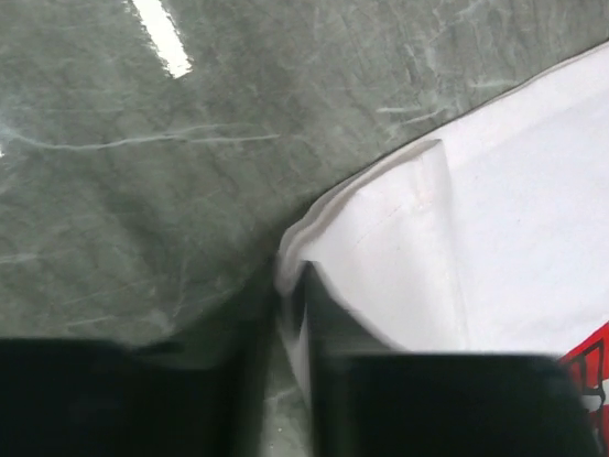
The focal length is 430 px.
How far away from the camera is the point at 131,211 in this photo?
15.9 centimetres

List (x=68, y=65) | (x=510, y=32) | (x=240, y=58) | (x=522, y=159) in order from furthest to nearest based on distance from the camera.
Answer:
(x=522, y=159) > (x=510, y=32) > (x=240, y=58) > (x=68, y=65)

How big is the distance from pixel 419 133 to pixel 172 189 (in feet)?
0.38

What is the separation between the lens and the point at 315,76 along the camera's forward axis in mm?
174

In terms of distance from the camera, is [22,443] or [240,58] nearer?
[22,443]

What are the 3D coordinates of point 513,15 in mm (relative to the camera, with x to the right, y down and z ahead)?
(104, -105, 208)

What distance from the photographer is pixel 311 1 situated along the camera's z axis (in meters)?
0.16

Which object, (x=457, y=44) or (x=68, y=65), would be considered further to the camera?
(x=457, y=44)

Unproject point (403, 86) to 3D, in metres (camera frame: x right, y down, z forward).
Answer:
(0.045, -0.064, 0.193)

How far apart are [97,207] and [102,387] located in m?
0.13

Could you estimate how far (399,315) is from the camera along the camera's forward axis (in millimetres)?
232

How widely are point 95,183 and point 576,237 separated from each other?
0.951 ft

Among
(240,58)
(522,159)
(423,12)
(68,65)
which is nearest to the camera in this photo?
(68,65)

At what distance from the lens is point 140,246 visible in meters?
0.17

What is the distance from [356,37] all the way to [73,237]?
0.13m

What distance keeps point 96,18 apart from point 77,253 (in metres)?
0.08

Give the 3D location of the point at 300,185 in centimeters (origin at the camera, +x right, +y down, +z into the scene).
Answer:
(-0.2, -1.9, 18.6)

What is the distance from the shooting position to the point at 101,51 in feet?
0.46

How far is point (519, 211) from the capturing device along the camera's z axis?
25.1 centimetres

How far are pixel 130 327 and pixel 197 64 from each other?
0.10 meters

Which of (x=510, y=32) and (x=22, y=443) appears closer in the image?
(x=22, y=443)

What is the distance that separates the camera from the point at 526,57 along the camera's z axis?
221 mm

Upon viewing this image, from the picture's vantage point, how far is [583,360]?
1.128 feet
